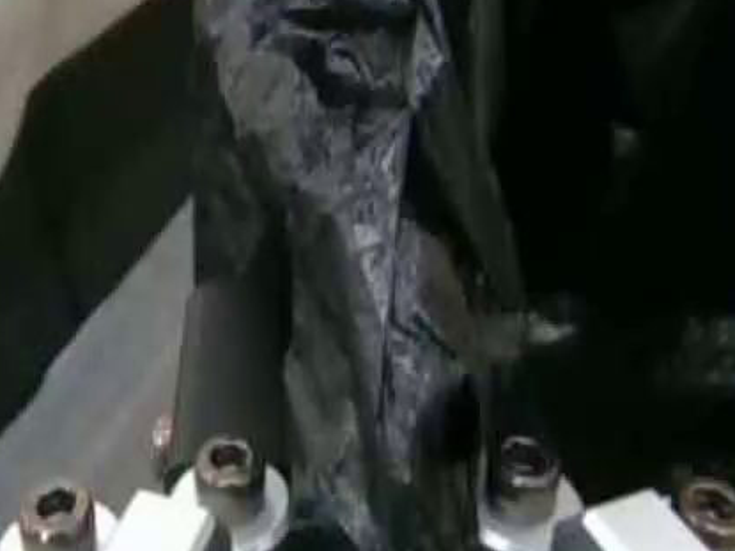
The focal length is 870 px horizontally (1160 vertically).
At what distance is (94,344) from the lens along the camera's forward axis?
0.38 metres

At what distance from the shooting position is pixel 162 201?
1.370 ft

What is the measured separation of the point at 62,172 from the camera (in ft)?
1.12

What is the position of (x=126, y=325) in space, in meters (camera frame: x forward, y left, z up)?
(0.397, 0.114, -0.018)

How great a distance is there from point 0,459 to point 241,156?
0.27 metres

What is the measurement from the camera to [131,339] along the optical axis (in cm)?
39.6

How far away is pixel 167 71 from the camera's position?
1.292 ft

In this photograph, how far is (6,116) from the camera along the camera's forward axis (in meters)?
0.28

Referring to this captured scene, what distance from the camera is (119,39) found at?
1.149 ft

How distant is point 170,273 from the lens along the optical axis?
41.9cm

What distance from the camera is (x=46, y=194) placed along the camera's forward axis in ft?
1.10

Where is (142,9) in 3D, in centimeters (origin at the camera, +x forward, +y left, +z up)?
(35.7, 9.6, 8.4)

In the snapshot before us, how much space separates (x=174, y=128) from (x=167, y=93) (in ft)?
0.06

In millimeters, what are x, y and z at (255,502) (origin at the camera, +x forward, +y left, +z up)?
(100, 13, -20)
